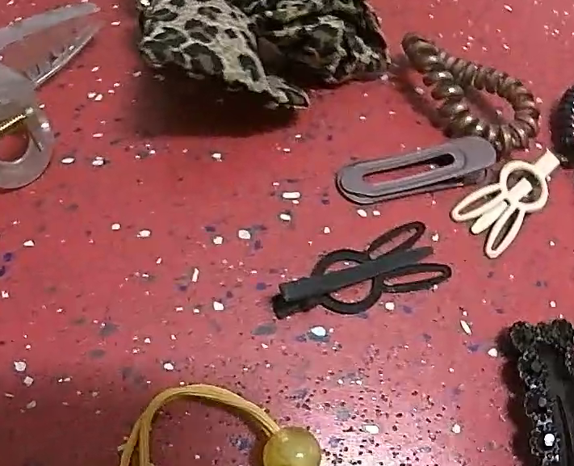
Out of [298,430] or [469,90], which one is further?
[469,90]

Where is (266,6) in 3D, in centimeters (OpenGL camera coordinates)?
(-0.4, 7.5, -15.1)

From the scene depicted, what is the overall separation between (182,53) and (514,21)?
200 millimetres

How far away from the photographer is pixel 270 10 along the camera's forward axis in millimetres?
151

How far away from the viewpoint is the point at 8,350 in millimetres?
117

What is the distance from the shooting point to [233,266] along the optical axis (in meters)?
0.137

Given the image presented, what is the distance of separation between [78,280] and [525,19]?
264 millimetres

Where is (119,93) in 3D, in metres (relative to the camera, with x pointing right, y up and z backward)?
(-0.057, 0.052, -0.168)

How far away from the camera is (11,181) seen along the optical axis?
0.461ft

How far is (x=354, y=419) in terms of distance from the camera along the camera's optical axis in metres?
0.120

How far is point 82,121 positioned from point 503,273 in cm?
14.7

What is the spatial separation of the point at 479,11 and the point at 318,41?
14.2cm

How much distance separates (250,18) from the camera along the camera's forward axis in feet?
0.485

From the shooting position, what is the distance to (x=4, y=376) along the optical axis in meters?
0.113

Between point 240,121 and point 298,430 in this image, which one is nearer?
point 298,430

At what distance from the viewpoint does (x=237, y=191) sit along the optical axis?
151 mm

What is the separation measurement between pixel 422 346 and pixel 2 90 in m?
0.146

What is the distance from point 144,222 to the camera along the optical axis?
0.141m

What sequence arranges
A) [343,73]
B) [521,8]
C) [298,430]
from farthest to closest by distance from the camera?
1. [521,8]
2. [343,73]
3. [298,430]

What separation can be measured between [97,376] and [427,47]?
0.155 metres

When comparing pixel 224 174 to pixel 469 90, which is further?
pixel 469 90

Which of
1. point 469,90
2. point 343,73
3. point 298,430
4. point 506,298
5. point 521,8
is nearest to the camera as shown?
point 298,430

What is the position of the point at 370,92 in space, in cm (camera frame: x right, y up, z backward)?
(3.2, 5.4, -18.2)
